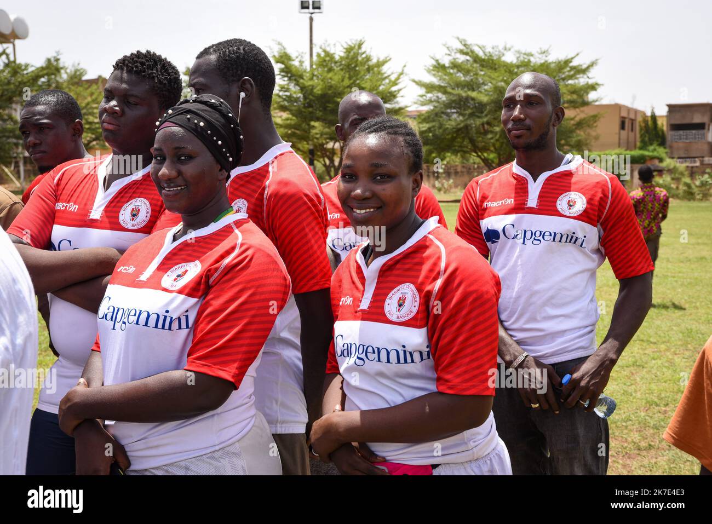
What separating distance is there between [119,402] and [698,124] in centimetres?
6282

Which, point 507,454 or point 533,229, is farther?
point 533,229

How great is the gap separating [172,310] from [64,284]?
30.0 inches

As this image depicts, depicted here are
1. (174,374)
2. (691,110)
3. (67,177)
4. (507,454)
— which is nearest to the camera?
(174,374)

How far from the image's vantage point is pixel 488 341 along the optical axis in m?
2.01

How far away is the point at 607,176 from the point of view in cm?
312

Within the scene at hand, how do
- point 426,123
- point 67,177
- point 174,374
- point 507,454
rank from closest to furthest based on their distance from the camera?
point 174,374
point 507,454
point 67,177
point 426,123

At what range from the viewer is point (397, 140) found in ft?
7.45

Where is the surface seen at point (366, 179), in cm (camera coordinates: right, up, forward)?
(4, 29, 225)

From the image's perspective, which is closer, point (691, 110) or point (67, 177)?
point (67, 177)

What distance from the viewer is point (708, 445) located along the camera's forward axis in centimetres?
204

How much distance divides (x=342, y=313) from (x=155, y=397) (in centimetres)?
69

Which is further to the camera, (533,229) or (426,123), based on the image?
(426,123)

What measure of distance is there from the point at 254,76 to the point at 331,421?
154cm

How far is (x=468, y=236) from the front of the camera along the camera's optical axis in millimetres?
3377

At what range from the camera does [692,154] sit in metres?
55.2

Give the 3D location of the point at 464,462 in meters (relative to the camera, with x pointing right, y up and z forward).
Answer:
(0.37, -0.69, 2.18)

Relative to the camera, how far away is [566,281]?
3033mm

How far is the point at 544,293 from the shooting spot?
119 inches

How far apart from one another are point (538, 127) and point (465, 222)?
1.98 ft

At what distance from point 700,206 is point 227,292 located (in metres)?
34.4

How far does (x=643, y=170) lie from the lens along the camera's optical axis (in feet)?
35.2

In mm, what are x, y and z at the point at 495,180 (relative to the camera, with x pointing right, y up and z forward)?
(737, 427, 3352)
